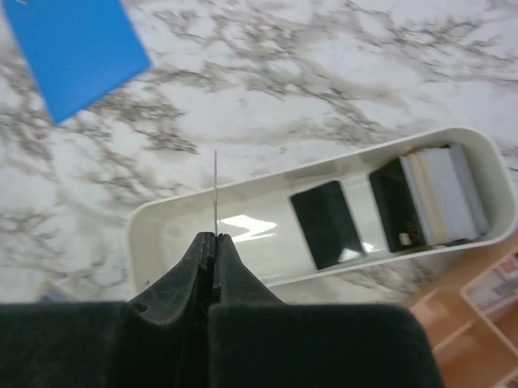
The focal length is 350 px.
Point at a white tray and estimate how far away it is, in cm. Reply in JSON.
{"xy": [256, 216], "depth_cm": 39.6}
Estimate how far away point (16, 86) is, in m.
0.509
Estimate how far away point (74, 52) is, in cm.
49.0
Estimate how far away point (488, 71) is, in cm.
37.2
